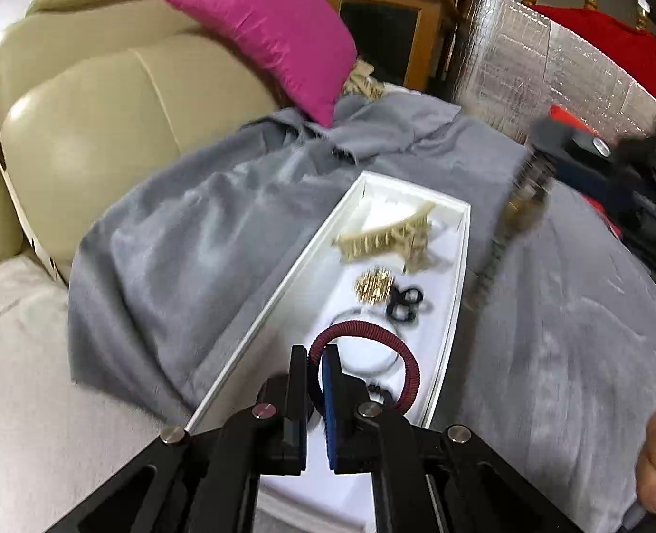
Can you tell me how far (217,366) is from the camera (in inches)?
8.55

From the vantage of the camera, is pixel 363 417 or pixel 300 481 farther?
pixel 300 481

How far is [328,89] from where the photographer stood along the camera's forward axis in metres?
0.460

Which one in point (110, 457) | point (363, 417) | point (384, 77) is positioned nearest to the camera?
point (363, 417)

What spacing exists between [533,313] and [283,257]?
11.33 inches

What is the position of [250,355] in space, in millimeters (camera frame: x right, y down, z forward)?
(-56, 64, 199)

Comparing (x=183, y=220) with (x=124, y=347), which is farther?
(x=183, y=220)

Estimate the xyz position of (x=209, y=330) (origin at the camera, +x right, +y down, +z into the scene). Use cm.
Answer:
(-10.0, 5.4, 23.0)

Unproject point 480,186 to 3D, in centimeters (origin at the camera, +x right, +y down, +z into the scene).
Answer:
(30.2, -15.9, 50.4)

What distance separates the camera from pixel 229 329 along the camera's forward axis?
0.769 ft

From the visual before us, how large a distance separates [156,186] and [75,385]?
0.252m

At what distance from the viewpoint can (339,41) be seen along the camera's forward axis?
1.636ft

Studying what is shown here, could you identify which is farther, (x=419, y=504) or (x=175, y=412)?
(x=175, y=412)

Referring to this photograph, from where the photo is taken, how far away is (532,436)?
179 millimetres

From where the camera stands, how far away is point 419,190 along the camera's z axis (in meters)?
0.324

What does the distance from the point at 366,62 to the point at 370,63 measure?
1.2 centimetres

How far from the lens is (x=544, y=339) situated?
24.8 centimetres

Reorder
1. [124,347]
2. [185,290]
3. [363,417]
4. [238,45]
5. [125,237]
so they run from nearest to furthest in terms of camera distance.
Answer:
1. [363,417]
2. [124,347]
3. [185,290]
4. [125,237]
5. [238,45]

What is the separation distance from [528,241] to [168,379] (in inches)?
19.24

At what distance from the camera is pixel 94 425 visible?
0.150 meters

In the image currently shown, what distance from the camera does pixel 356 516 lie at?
0.143 m

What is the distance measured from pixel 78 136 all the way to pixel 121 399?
0.326 metres

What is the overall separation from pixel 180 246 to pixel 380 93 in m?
0.561
